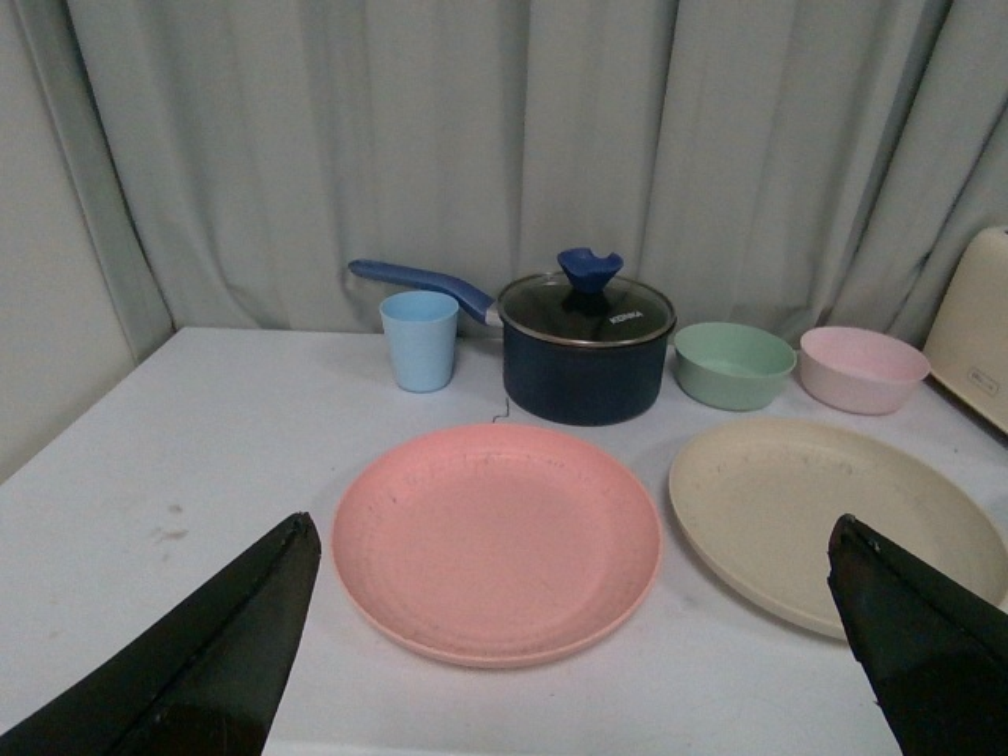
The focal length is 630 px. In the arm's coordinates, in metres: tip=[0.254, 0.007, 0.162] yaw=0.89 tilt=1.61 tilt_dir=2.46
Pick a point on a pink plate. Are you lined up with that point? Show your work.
Pink plate: pixel (496, 541)
Spot straight below the gripper: below the image
Offset right in the image ≈ -0.005 m
Offset up in the image ≈ 0.274 m
Image right, in the arm's axes = (cos(yaw), sin(yaw)) = (cos(0.89), sin(0.89)) = (0.629, 0.777)
Image up, in the arm's axes = (-sin(yaw), cos(yaw)) = (-0.777, 0.629)
Move = offset right × image right + offset up × image up = -0.005 × (0.629, 0.777) + 0.274 × (-0.777, 0.629) = (-0.216, 0.168) m
New position = tip + move = (0.254, 0.007) + (-0.216, 0.168) = (0.038, 0.175) m
Distance to move = √((-0.216)² + 0.168²) = 0.274 m
Lined up (within 0.02 m)? 0.274 ≥ 0.02, so no
